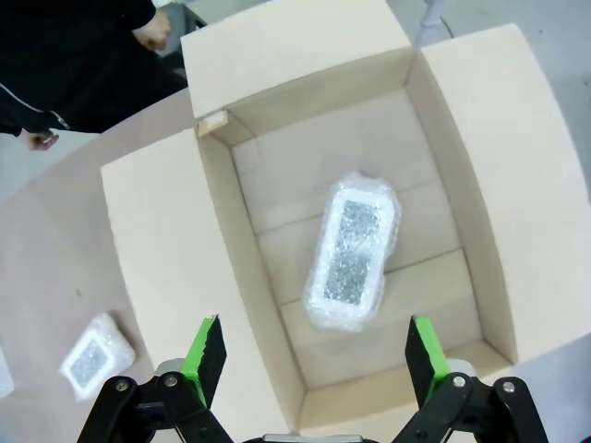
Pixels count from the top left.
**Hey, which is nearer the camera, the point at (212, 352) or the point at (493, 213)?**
The point at (212, 352).

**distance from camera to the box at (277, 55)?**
12.4 in.

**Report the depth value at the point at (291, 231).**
16.5 in.

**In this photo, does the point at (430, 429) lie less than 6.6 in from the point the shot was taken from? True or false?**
True.

